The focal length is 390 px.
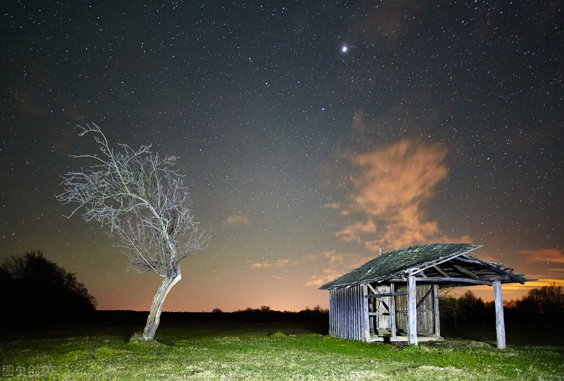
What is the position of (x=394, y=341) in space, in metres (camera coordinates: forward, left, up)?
(19.45, -5.62, -7.55)

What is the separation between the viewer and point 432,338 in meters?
21.0

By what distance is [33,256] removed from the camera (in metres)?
53.4

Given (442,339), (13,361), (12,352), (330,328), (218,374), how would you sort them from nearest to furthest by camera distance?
(218,374), (13,361), (12,352), (442,339), (330,328)

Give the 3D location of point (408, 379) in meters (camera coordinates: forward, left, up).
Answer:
(11.09, -3.63, -5.41)

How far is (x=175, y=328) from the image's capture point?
127 feet

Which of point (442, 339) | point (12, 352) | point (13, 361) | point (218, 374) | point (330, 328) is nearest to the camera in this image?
point (218, 374)

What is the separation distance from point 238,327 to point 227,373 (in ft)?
116

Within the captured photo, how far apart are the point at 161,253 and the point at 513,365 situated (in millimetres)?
16515

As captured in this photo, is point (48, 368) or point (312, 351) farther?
point (312, 351)

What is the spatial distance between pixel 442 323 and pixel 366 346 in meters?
20.7

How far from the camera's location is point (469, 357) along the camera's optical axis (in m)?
14.8

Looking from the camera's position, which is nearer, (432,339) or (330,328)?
(432,339)

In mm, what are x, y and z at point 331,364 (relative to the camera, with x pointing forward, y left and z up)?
(14297, -1837, -6403)

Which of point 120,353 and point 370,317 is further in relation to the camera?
point 370,317

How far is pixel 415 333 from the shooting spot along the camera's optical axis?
17.1 metres

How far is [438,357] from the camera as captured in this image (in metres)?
14.8

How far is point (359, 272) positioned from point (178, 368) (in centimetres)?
1369

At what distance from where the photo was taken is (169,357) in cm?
1620

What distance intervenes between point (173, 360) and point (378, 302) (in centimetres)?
1248

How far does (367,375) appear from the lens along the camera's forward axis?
39.1 feet

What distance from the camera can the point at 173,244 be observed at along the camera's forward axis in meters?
21.2

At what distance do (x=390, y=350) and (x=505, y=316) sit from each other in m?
49.3
